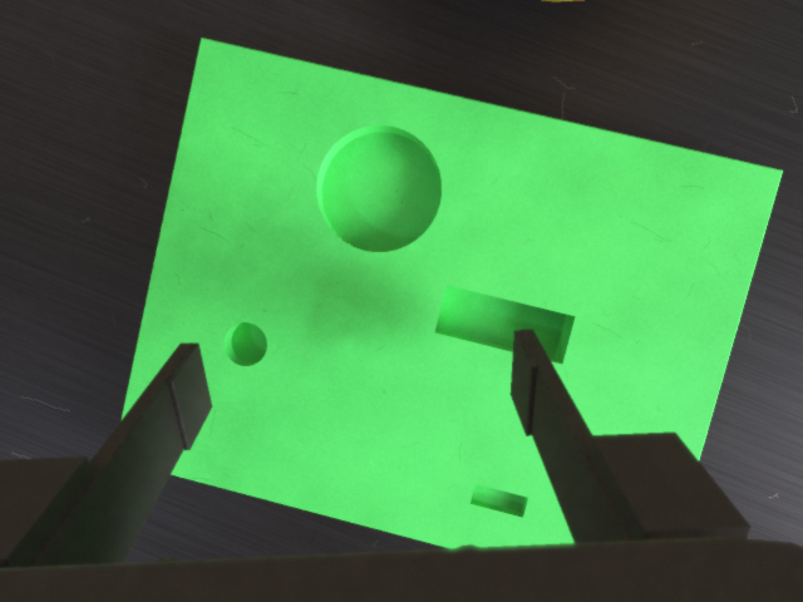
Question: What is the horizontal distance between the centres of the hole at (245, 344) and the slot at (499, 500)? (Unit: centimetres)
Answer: 9

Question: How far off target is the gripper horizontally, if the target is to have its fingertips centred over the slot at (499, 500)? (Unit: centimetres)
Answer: 6

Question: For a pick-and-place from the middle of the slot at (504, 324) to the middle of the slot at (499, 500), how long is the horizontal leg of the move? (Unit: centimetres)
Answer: 5

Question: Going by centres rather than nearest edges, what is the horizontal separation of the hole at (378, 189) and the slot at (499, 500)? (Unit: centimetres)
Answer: 10

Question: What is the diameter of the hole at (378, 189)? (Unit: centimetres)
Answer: 4

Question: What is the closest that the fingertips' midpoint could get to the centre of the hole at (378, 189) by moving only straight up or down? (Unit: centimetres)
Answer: 5

